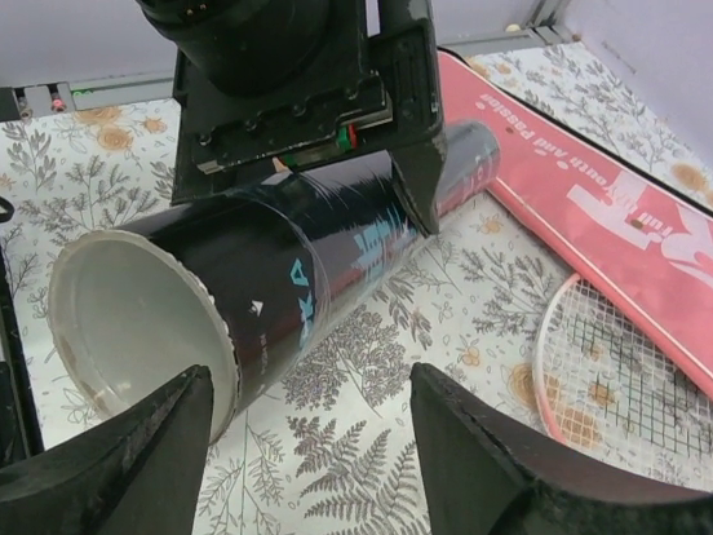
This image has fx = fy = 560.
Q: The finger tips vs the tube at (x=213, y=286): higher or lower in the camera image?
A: lower
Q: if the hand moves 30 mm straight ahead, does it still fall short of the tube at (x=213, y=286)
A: no
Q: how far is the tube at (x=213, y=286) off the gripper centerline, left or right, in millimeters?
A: left 25 mm
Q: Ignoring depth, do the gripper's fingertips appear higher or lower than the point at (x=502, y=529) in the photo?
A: higher
